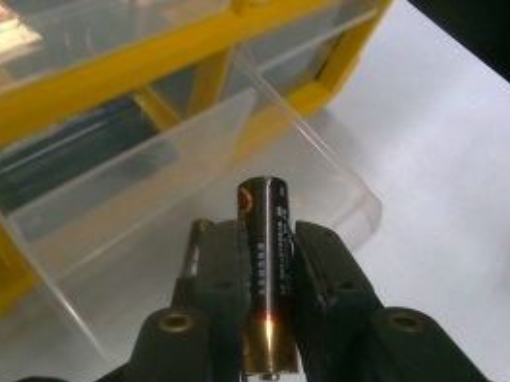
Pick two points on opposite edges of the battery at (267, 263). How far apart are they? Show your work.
True size ≈ 4.3 cm
Endpoints: (264, 176), (272, 378)
Size in pixels = sqrt((272 - 264)^2 + (378 - 176)^2) = 202 px
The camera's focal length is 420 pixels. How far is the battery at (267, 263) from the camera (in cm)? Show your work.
Distance = focal length * true size / size in pixels = 420 * 4.3 / 202 = 8.9 cm
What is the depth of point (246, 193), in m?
0.094
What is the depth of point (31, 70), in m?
0.130
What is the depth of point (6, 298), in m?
0.198
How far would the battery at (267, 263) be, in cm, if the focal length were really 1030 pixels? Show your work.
Distance = focal length * true size / size in pixels = 1030 * 4.3 / 202 = 21.9 cm
